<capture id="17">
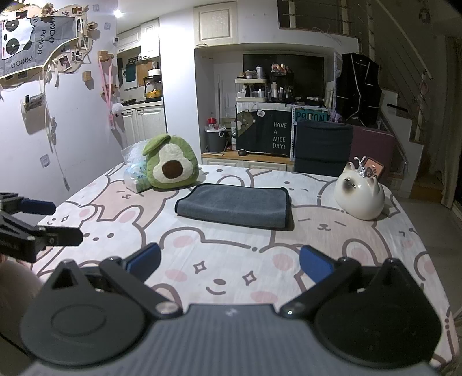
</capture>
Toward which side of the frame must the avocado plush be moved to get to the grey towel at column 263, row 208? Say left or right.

right

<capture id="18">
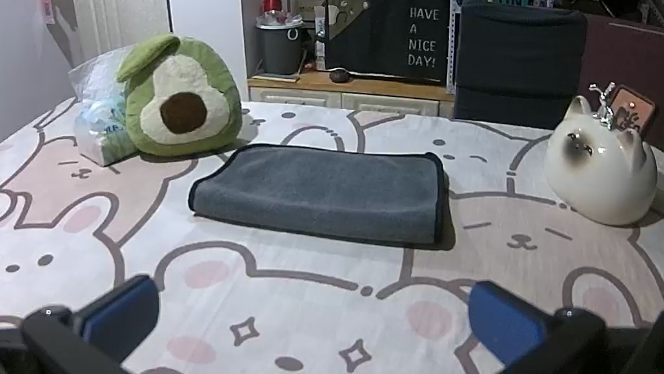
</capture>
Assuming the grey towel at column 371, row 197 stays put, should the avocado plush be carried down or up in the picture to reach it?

down

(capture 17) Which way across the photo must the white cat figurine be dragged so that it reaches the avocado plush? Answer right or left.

left

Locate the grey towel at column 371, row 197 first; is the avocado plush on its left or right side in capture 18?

left

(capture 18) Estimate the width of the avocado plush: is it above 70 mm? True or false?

true

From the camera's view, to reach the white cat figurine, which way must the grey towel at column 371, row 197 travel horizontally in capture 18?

right

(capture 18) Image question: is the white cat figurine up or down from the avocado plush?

down

